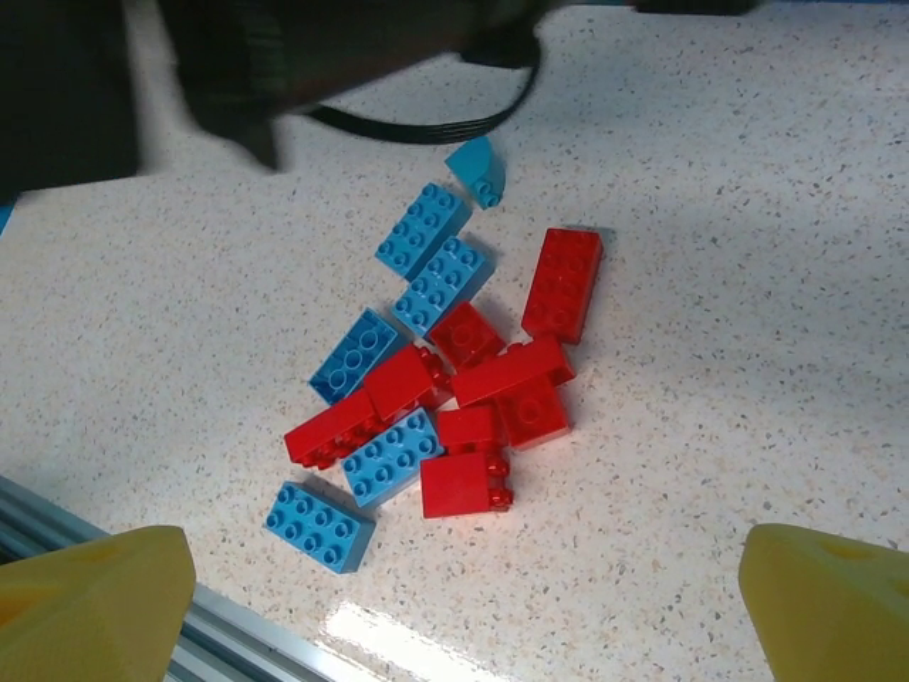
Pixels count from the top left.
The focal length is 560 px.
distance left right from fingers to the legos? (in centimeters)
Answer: right 2.2 cm
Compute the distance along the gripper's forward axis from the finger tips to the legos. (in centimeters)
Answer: 20.0 cm
